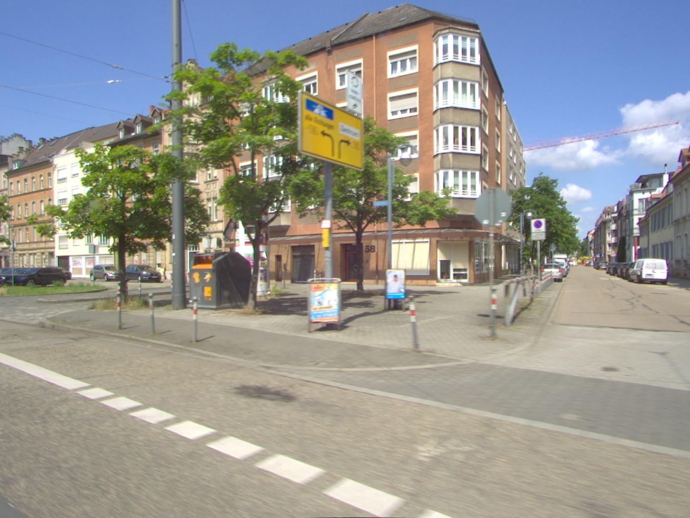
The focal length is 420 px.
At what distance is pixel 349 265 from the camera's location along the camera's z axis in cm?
3336

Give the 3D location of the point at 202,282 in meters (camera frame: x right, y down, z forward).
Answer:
(-4.49, 0.72, 13.48)

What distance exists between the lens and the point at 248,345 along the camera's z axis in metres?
8.30

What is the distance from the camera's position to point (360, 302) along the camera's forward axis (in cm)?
1606

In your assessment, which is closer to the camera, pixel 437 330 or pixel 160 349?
pixel 160 349

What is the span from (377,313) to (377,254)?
1646 centimetres

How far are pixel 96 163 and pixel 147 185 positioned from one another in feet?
5.63

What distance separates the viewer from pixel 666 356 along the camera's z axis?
268 inches

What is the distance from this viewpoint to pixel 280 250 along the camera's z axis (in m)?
33.9

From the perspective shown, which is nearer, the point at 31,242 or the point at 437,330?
the point at 437,330

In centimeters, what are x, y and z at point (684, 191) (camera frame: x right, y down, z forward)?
(2765, -532, 3385)

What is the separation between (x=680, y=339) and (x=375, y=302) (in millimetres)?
9457

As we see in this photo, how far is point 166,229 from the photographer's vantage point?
16.4 m

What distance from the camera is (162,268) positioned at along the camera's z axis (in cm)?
4426

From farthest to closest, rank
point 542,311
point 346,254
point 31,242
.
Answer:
point 31,242
point 346,254
point 542,311

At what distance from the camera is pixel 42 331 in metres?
11.1

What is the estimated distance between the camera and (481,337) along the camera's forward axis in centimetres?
882

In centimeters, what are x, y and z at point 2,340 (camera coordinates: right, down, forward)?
(-759, 175, 959)

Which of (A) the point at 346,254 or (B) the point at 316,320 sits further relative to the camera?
(A) the point at 346,254

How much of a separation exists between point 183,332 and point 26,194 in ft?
220

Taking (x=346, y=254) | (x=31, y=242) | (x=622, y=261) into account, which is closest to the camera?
(x=346, y=254)

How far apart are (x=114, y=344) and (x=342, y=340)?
4842 mm

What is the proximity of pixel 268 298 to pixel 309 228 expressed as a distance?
15379 millimetres
